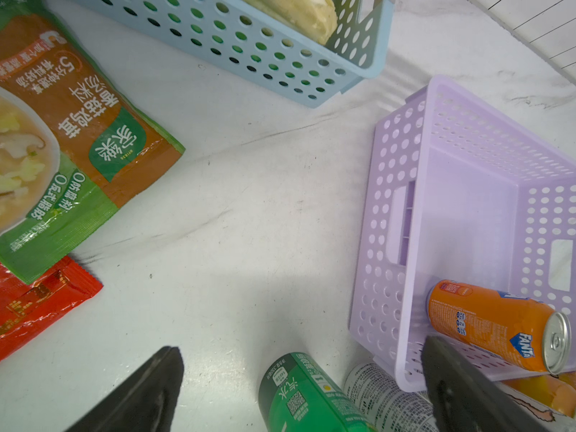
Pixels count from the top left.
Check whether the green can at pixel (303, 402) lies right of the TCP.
Yes
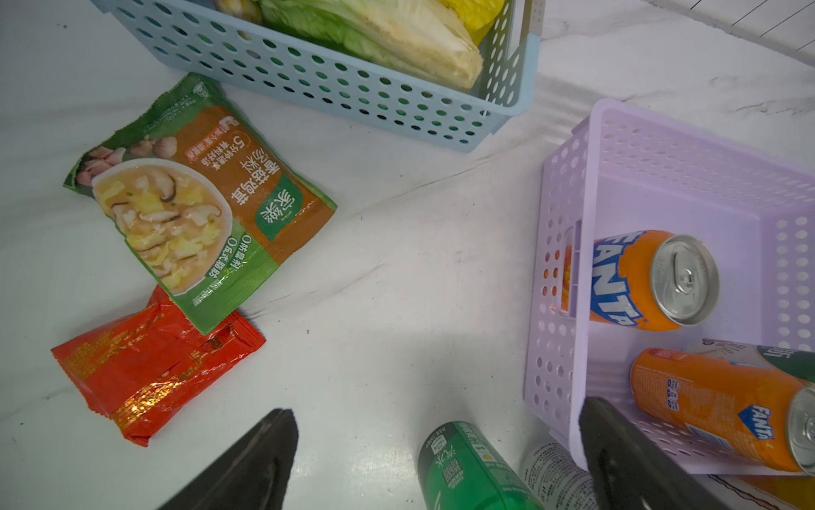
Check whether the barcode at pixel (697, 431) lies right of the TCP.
Yes
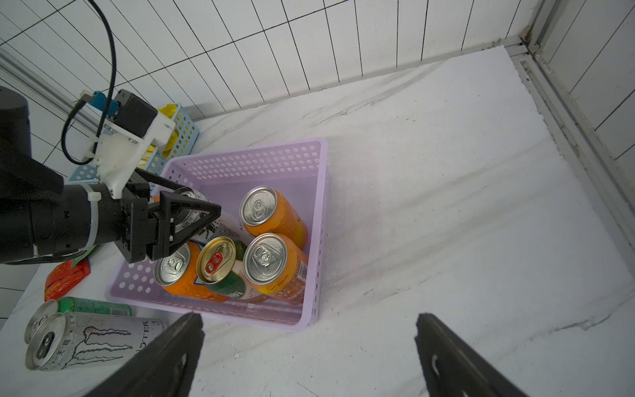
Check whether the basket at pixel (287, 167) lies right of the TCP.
No
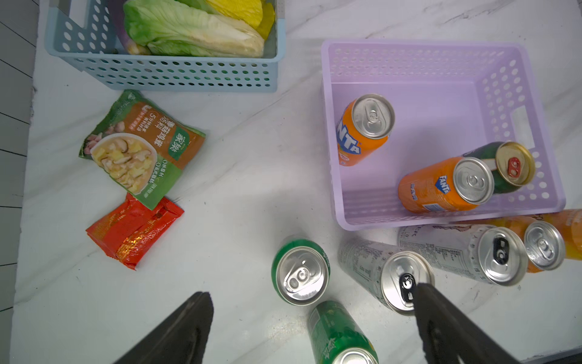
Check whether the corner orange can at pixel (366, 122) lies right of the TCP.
Yes
